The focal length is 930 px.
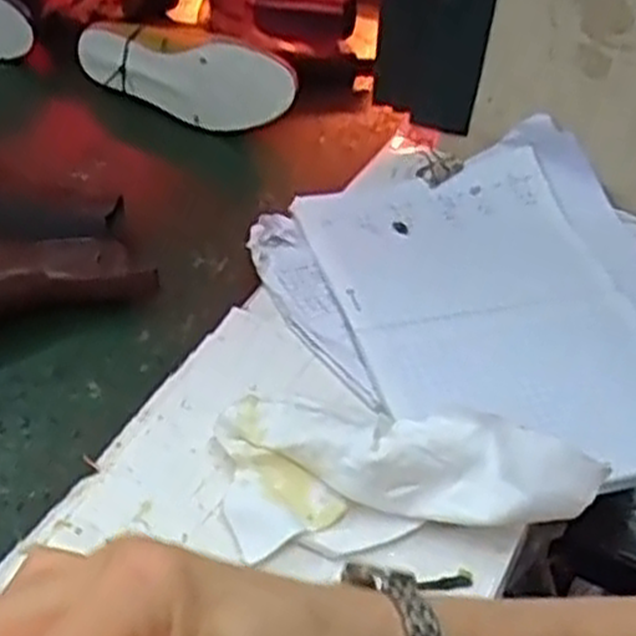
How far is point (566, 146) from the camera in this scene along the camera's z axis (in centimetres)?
76.1

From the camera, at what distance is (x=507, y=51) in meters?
0.72

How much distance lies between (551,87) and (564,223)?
10.8 centimetres

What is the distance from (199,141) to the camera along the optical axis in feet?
3.00

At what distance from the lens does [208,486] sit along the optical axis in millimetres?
535

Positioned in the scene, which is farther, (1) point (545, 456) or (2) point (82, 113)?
(2) point (82, 113)

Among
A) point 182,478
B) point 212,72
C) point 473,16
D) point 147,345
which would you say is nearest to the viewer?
point 182,478

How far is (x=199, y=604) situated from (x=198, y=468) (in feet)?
0.96

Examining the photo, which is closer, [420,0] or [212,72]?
[420,0]

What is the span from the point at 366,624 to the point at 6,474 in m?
0.35

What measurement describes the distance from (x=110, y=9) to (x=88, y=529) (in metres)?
0.68

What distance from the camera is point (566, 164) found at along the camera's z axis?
764 mm

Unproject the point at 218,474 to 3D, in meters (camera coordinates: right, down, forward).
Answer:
(-0.058, 0.092, 0.538)

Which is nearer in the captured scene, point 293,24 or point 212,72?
point 212,72

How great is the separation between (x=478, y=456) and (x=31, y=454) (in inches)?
11.14

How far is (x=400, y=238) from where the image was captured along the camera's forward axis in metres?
0.72

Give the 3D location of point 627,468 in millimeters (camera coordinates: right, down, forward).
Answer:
(191, 93, 572)

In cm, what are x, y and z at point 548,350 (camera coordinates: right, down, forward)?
(15.9, 2.3, 64.2)

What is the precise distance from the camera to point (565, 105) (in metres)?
0.75

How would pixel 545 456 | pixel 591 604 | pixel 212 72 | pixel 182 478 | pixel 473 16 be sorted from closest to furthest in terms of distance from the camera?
pixel 591 604
pixel 545 456
pixel 182 478
pixel 473 16
pixel 212 72

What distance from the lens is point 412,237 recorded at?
0.72 metres

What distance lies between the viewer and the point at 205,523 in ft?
1.70

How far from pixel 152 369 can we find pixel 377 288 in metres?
0.17
